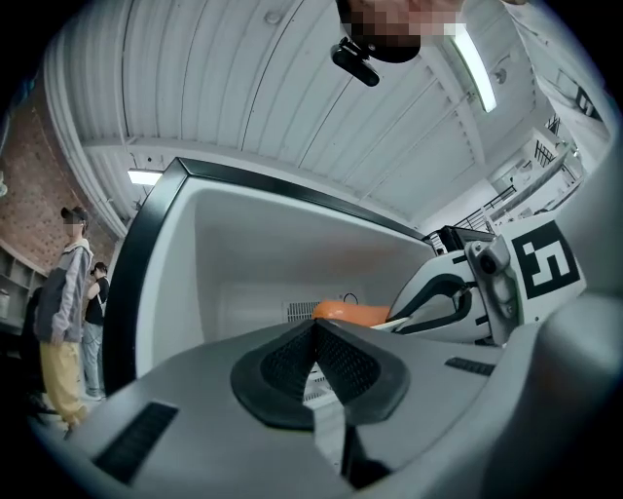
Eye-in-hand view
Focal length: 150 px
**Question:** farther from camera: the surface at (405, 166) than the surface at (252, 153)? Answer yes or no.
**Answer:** yes

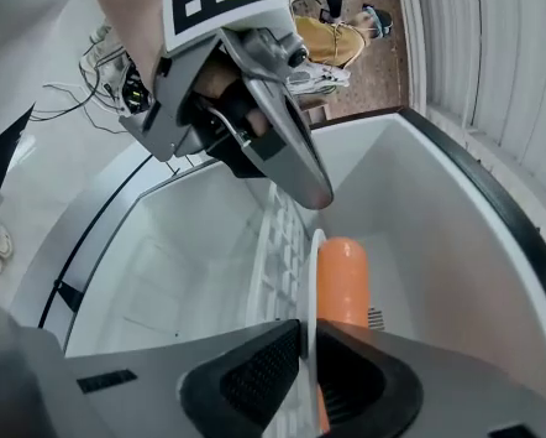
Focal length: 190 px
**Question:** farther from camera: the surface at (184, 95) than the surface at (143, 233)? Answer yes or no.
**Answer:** no

